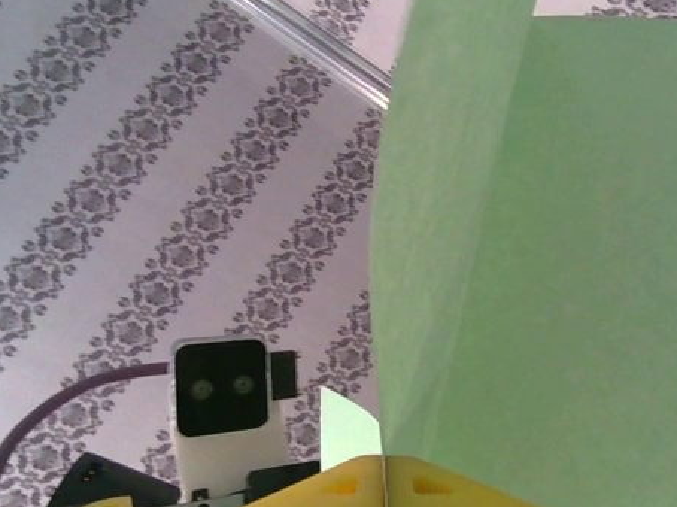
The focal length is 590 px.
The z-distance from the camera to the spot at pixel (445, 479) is 3.1 inches.
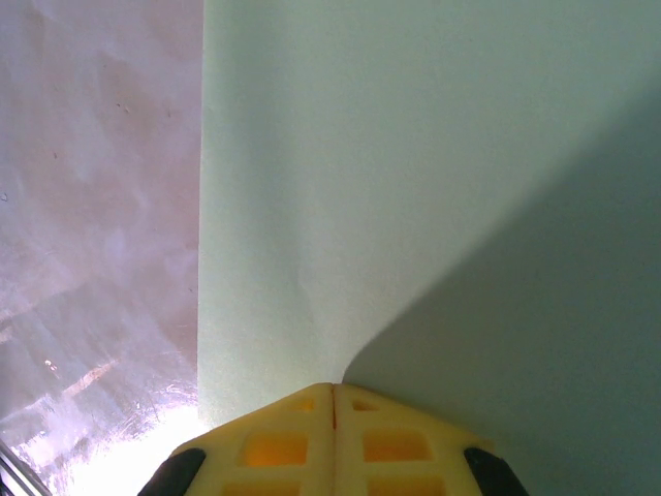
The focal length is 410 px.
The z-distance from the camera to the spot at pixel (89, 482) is 7.6 inches.
